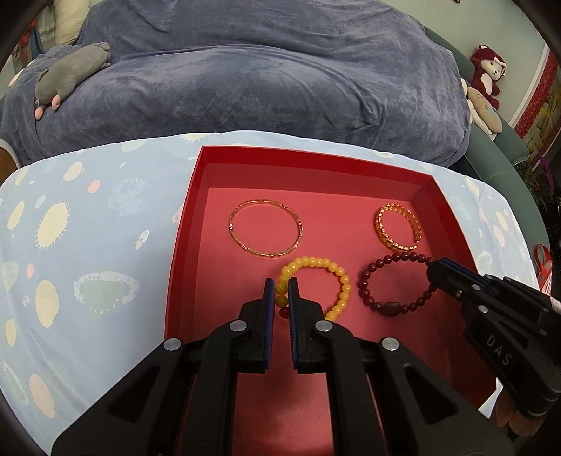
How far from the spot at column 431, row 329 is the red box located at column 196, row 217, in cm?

22.7

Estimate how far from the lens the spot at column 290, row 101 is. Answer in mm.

565

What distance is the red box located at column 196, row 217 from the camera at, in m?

0.152

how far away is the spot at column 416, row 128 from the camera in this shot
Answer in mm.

660

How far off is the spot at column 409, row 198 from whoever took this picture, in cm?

22.3

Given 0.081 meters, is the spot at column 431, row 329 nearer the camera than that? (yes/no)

No

